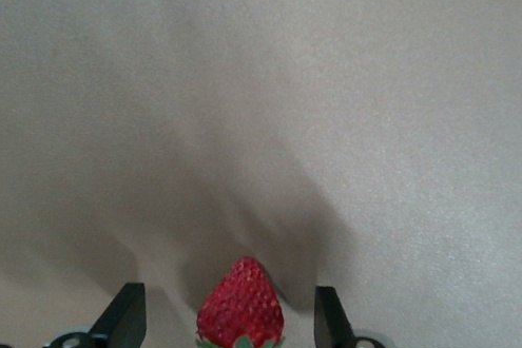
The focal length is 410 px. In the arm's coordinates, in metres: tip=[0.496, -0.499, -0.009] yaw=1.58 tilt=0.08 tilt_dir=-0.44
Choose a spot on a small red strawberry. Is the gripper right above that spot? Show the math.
Small red strawberry: at (242, 323)
Going straight down, the gripper lands at: (229, 318)
Gap right in the picture ≈ 0.008 m
Gap up in the picture ≈ 0.016 m
Picture right, in the arm's axes = (cos(yaw), sin(yaw)) = (cos(1.58), sin(1.58)) = (-0.009, 1.000)
Picture up, in the arm's axes = (-sin(yaw), cos(yaw)) = (-1.000, -0.009)
Move = gap right × picture right + gap up × picture up = 0.008 × (-0.009, 1.000) + 0.016 × (-1.000, -0.009) = (-0.016, 0.008) m
Goal = tip + move = (0.496, -0.499) + (-0.016, 0.008) = (0.480, -0.491) m
Length of the move = √((-0.016)² + 0.008²) = 0.018 m
Lined up (within 0.02 m)? 0.018 < 0.02, so yes
